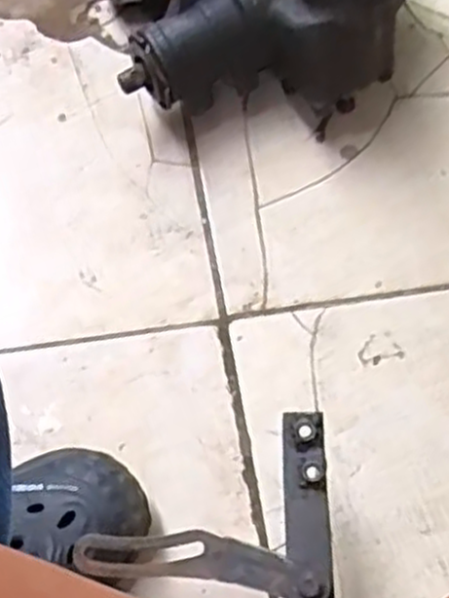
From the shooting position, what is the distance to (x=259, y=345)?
2.165ft

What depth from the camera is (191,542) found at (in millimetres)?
503

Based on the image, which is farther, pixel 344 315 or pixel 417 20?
pixel 417 20

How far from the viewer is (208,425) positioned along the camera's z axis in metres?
0.638

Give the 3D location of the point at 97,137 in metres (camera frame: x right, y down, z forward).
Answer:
(-0.116, -0.147, 0.713)

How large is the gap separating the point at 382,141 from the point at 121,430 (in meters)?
0.349

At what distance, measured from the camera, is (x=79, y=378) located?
0.645 m

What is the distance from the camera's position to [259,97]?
2.368ft

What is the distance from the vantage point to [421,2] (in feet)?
2.471

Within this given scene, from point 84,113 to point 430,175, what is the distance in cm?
31.9

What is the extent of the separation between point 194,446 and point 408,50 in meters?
0.416

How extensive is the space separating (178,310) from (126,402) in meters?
0.092

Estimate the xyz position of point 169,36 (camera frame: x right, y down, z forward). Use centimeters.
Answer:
(-4.6, -21.6, 65.2)

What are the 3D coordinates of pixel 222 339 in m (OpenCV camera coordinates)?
(-0.002, 0.035, 0.661)

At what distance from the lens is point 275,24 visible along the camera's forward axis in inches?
25.48

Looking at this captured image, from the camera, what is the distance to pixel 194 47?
640 mm

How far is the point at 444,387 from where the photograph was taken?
0.651 metres

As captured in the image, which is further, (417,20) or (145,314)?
(417,20)

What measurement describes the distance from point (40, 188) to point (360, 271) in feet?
0.962

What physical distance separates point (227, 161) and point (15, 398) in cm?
28.3

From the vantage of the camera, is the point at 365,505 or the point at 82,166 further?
the point at 82,166
